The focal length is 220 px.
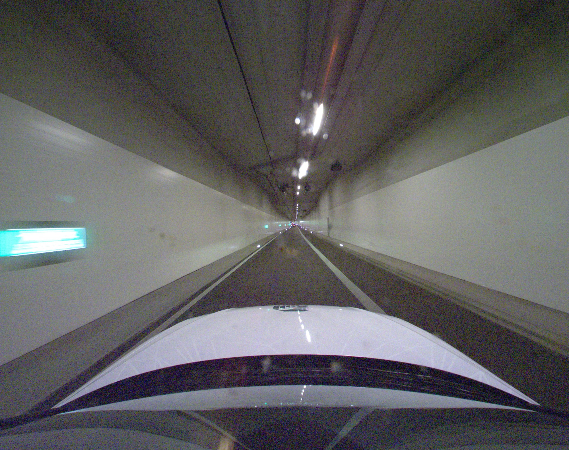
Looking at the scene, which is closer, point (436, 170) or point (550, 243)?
point (550, 243)

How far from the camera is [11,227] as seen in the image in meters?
2.53

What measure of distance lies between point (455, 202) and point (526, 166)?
1.75 m

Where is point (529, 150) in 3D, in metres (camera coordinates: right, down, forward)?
(4.33, -1.29, 3.75)

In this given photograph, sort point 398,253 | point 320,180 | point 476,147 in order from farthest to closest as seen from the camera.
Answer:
point 320,180
point 398,253
point 476,147

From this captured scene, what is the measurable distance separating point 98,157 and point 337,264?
279 inches

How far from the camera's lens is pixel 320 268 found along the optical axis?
7.40m

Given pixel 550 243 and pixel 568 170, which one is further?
pixel 550 243

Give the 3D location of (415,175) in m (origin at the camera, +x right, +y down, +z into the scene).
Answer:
(4.41, -1.63, 7.22)

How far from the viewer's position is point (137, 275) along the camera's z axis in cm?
451

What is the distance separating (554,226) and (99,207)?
7546mm

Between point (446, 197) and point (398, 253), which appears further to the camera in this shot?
point (398, 253)

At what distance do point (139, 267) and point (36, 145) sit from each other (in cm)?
257

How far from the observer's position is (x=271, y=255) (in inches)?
433

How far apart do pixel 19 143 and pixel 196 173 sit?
16.5 ft

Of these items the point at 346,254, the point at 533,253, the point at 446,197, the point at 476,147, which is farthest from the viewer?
the point at 346,254

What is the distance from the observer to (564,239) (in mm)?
3348

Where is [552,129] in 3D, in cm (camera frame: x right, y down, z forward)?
(431, -152, 341)

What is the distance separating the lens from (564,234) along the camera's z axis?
3.34 metres

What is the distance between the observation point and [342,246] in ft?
46.9

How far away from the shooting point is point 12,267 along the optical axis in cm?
252

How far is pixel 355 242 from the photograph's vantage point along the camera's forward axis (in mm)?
14648

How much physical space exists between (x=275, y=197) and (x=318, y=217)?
7.90m
